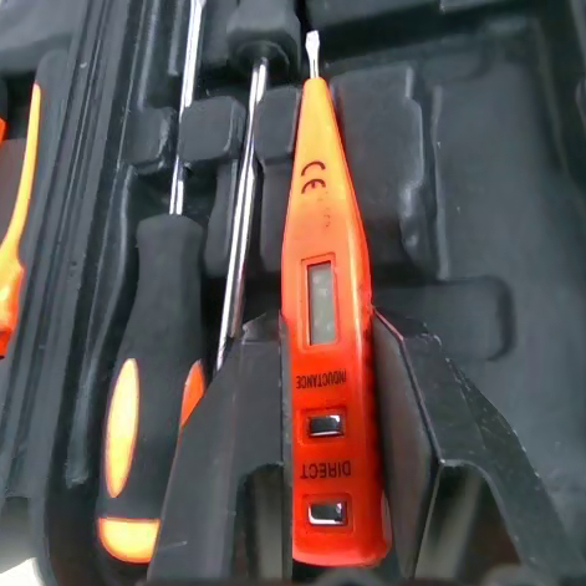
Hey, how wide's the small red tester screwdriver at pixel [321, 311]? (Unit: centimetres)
1.8 centimetres
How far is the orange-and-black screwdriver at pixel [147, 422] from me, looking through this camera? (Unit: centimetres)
It's about 11.0 centimetres away.
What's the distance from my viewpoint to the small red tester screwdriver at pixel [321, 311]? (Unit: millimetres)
94 millimetres from the camera.
